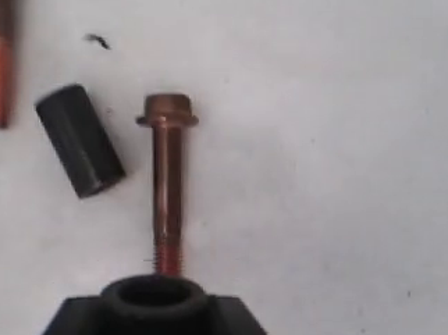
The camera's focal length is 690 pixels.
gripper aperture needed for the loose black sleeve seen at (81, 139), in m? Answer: It measures about 0.017m.
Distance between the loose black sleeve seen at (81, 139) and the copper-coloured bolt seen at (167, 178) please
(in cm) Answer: Just about 2.9cm.
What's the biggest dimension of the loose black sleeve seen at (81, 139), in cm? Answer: Roughly 3.4cm at its longest.
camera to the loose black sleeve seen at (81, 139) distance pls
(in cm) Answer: Its depth is about 21.0cm.
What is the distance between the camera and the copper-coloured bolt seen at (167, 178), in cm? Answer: 21.0cm or so.
